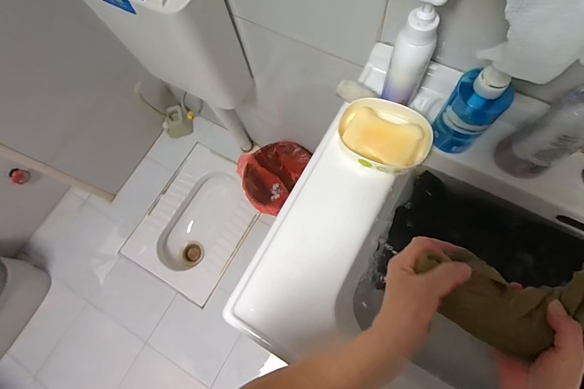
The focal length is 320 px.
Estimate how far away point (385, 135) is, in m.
0.479
